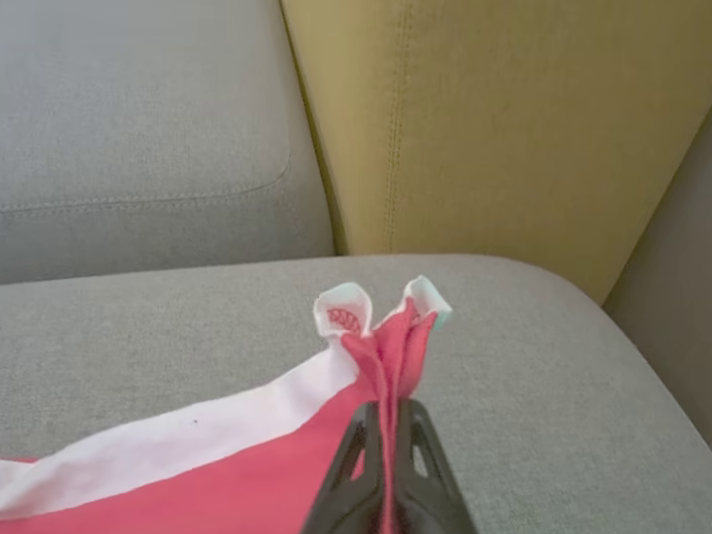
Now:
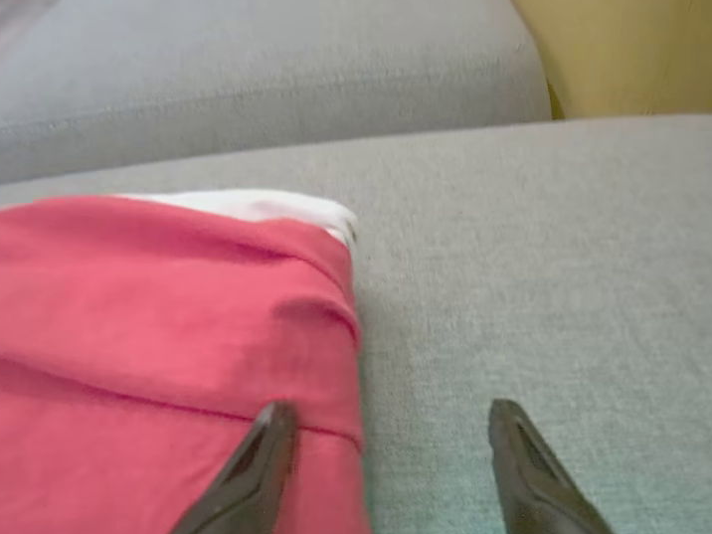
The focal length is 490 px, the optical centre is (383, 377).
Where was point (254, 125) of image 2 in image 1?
[26, 239]
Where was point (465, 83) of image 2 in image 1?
[232, 204]
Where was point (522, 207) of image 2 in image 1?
[183, 378]
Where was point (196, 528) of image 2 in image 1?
on the gripper
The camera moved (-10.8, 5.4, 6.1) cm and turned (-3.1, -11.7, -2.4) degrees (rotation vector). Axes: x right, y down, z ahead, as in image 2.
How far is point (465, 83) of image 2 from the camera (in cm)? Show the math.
Same point in image 1: (232, 204)
Lens distortion: small
Corrected for the turn = (232, 204) rotated by (3.1, 11.7, 2.4) degrees = (342, 177)
Shift in x = 342 - 465 = -123 px
Pixels from centre = 342 - 383 = -41 px
Depth = (focal length × move right - pixels from centre × move ahead) / shift = (490 × (-10.8) - (-41) × 6.1) / (-123) = (-5292 - (-250.1)) / (-123) = -5041.9 / (-123) = 41.0 cm
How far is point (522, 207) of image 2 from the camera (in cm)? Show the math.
Same point in image 1: (183, 378)
Lens distortion: small
Corrected for the turn = (183, 378) rotated by (3.1, 11.7, 2.4) degrees = (293, 346)
Shift in x = 293 - 522 = -229 px
Pixels from centre = 293 - 383 = -90 px
Depth = (focal length × move right - pixels from centre × move ahead) / shift = (490 × (-10.8) - (-90) × 6.1) / (-229) = (-5292 - (-549)) / (-229) = -4743 / (-229) = 20.7 cm
